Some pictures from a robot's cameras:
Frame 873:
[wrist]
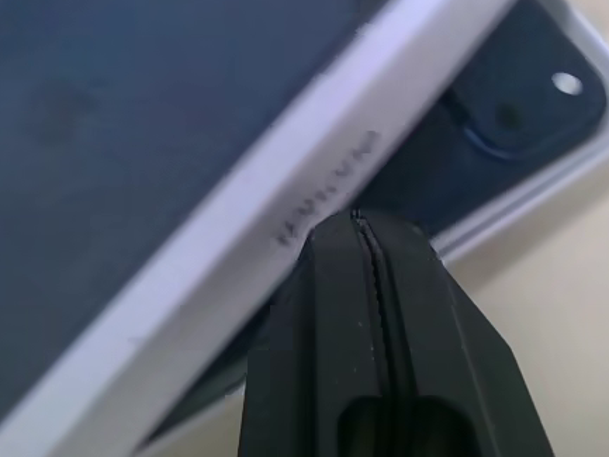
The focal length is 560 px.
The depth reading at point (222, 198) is 9 cm.
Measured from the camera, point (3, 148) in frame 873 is 10 cm away.
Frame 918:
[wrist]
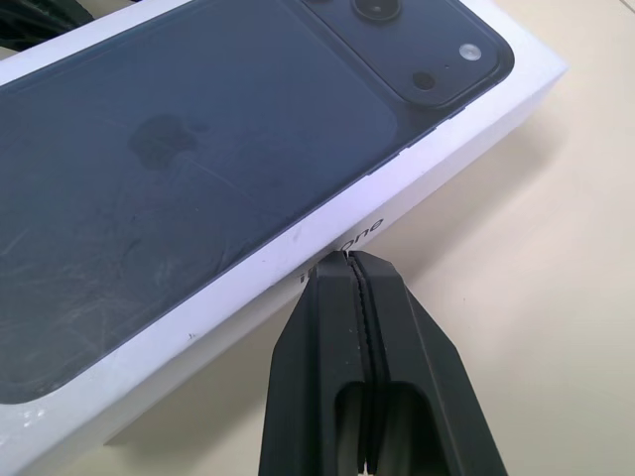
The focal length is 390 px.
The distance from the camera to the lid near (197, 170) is 9 cm.
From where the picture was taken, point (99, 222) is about 9 cm away.
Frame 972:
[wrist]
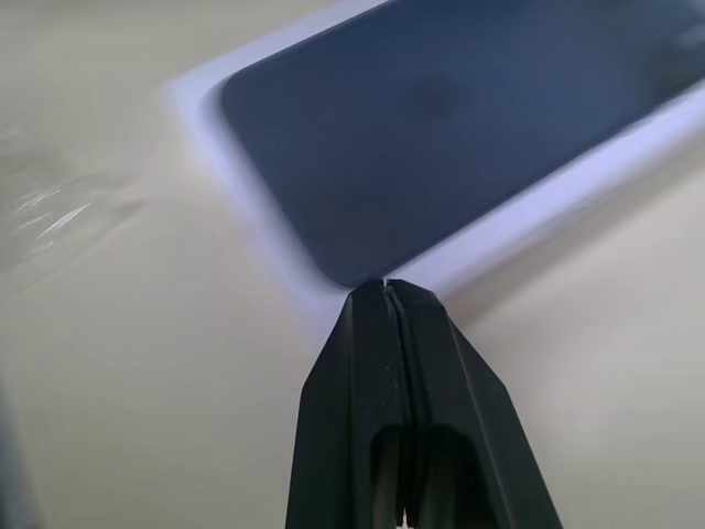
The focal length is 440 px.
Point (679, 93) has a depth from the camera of 13 cm.
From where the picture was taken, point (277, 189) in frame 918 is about 9 cm away.
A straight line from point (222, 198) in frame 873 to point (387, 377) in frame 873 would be 4 cm long.
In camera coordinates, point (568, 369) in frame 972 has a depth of 12 cm.
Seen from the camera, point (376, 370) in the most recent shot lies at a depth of 6 cm.
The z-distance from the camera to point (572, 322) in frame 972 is 12 cm.
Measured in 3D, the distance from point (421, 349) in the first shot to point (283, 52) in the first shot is 6 cm.
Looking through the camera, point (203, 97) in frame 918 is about 10 cm away.
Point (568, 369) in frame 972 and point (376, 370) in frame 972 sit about 8 cm from each other.
